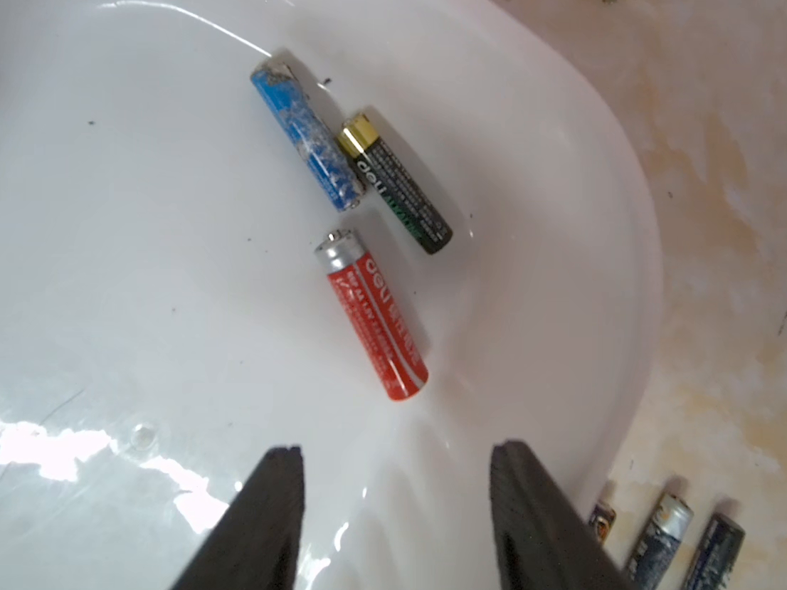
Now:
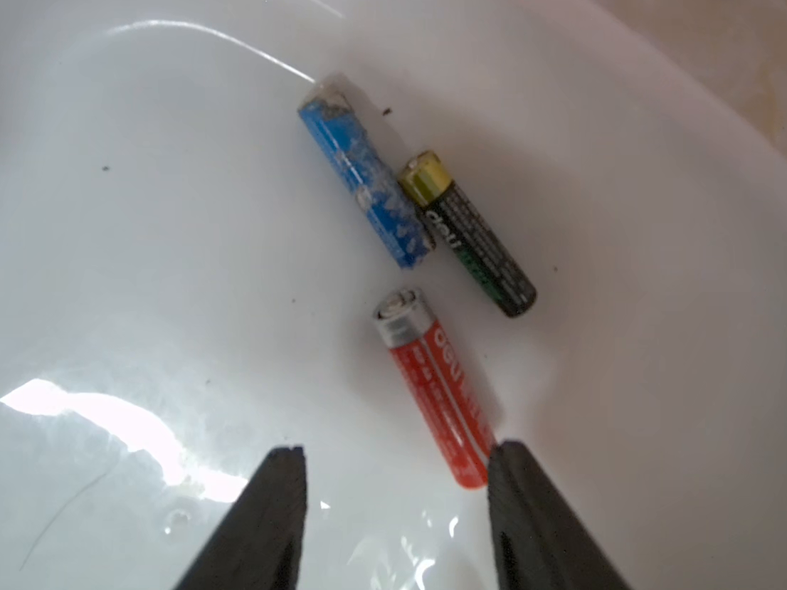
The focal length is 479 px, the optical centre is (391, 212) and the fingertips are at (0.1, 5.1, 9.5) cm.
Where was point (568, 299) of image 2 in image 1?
[480, 241]
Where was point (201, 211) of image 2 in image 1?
[169, 159]
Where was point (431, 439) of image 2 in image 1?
[364, 354]
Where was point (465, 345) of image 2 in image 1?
[393, 276]
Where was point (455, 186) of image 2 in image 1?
[380, 141]
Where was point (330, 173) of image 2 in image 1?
[277, 128]
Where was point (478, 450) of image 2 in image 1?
[406, 365]
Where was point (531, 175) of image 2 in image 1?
[449, 139]
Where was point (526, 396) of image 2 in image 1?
[449, 323]
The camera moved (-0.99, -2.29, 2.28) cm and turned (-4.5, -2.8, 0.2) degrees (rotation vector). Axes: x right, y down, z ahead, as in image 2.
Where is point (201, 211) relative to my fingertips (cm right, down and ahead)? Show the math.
In image 1: (169, 159)
Lens distortion: small
With the camera's turn undone = (169, 159) rotated by (4.5, 2.8, -0.2) degrees = (194, 123)
Shift in y = 123 - 211 = -88 px
Pixels from centre = 123 - 212 = -89 px
Depth = (focal length × move down - pixels from centre × move ahead) / shift = (479 × (-2.29) - (-89) × 2.28) / (-88) = (-1096.91 - (-202.92)) / (-88) = -893.99 / (-88) = 10.2 cm
Right of the camera = (x - centre x) × depth / focal length = (201 - 391) × 10.2 / 479 = -4.0 cm
Down from the camera = (y - centre y) × depth / focal length = (211 - 212) × 10.2 / 479 = 0.0 cm
Offset = (right, down, depth) - fingertips = (-4.0, 0.0, 10.2) - (0.1, 5.1, 9.5) = (-4.1, -5.1, 0.7) cm
Between the fingers? no
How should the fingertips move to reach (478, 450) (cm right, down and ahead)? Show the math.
In image 1: (406, 365)
Lens distortion: small
With the camera's turn undone = (406, 365) rotated by (4.5, 2.8, -0.2) degrees = (429, 325)
Shift in y = 325 - 450 = -125 px
Pixels from centre = 325 - 212 = 113 px
Depth = (focal length × move down - pixels from centre × move ahead) / shift = (479 × (-2.29) - 113 × 2.28) / (-125) = (-1096.91 - 257.64) / (-125) = -1354.55 / (-125) = 10.8 cm
Right of the camera ≈ 2.0 cm
Down from the camera ≈ 5.1 cm
Offset = (right, down, depth) - fingertips = (2.0, 5.1, 10.8) - (0.1, 5.1, 9.5) = (1.9, 0.0, 1.3) cm
Between the fingers? maybe
